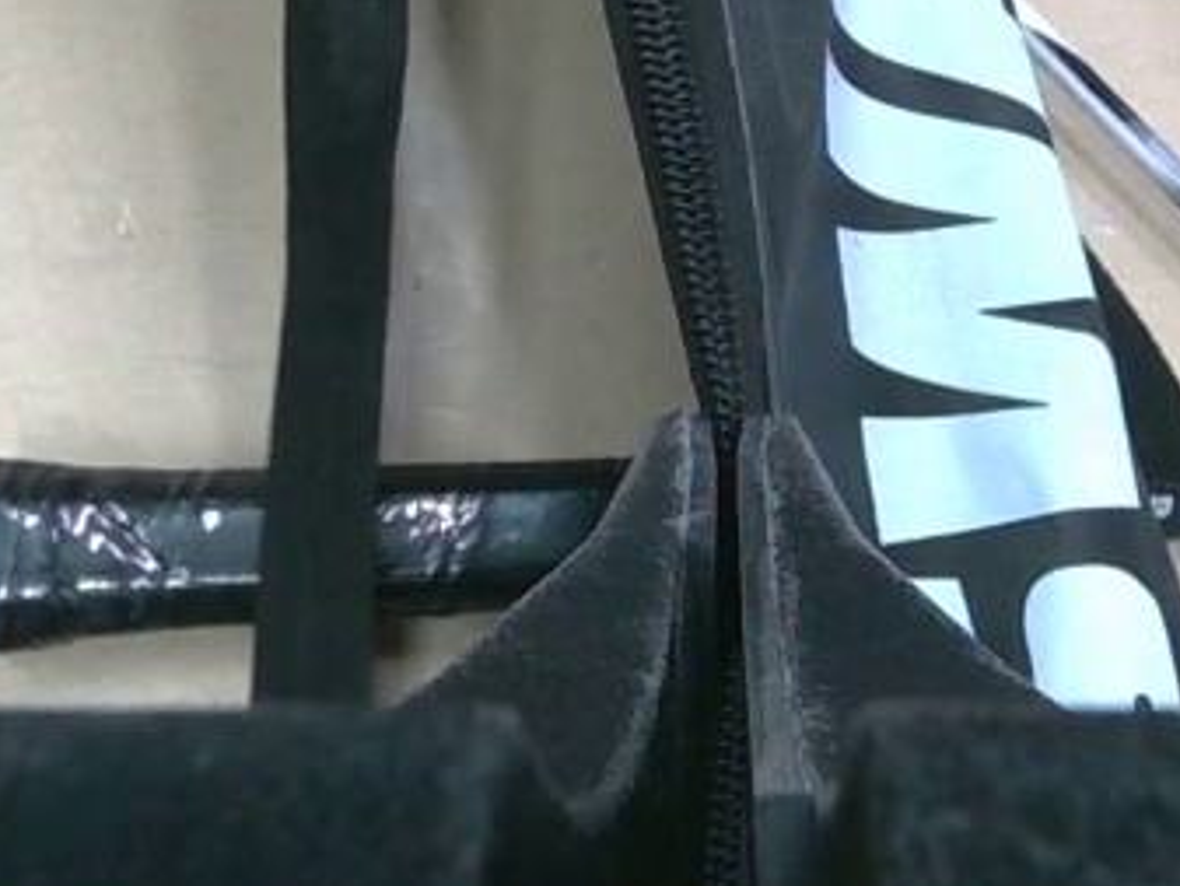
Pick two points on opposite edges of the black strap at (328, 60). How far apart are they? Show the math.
True span ≈ 2.1 cm
Endpoints: (285, 59), (404, 64)
Apparent span = √((404 - 285)² + (64 - 59)²) = 119 px
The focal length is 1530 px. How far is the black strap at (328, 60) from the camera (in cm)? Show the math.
Distance from the camera = focal length · true span / apparent span = 1530 · 2.1 / 119 = 27.0 cm
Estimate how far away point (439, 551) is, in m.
0.241
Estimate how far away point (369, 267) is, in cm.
25.9
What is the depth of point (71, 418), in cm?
25.2
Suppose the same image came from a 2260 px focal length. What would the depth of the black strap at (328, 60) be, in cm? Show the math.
Distance from the camera = focal length · true span / apparent span = 2260 · 2.1 / 119 = 39.9 cm
